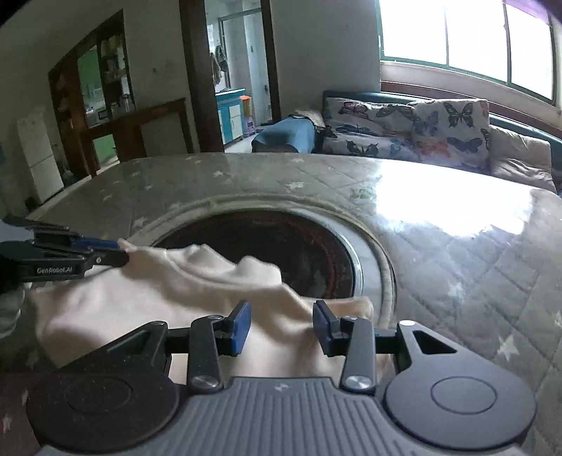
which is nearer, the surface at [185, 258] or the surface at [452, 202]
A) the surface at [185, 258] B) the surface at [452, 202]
A

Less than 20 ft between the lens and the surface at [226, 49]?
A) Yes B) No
A

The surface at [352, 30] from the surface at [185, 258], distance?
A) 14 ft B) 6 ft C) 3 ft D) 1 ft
B

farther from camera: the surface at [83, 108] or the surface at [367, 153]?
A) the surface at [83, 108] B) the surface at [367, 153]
A

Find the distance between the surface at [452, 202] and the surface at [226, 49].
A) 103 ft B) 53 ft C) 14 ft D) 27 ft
C

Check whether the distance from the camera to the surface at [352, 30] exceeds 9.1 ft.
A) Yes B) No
B

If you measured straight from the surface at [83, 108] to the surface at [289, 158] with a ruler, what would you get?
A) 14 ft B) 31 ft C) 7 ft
A

